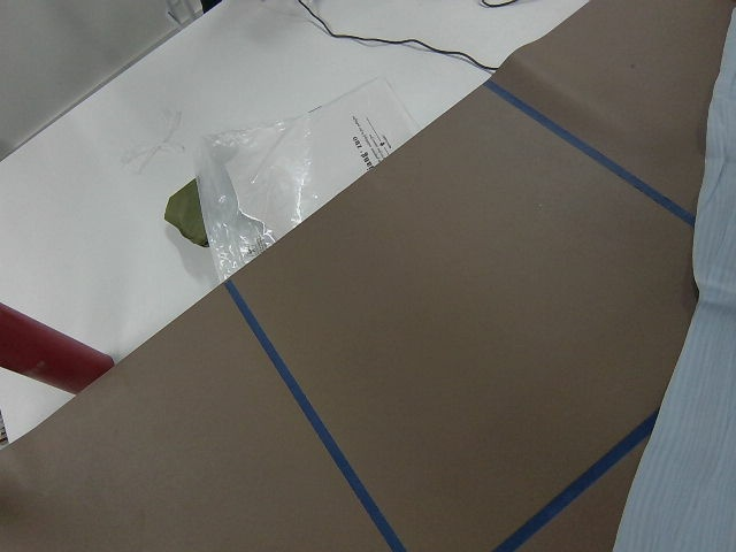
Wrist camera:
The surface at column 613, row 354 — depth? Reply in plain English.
I'd estimate 47.7 centimetres.

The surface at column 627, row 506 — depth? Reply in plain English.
I'd estimate 42.1 centimetres.

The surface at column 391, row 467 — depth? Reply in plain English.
I'd estimate 48.6 centimetres.

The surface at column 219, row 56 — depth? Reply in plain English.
I'd estimate 101.7 centimetres.

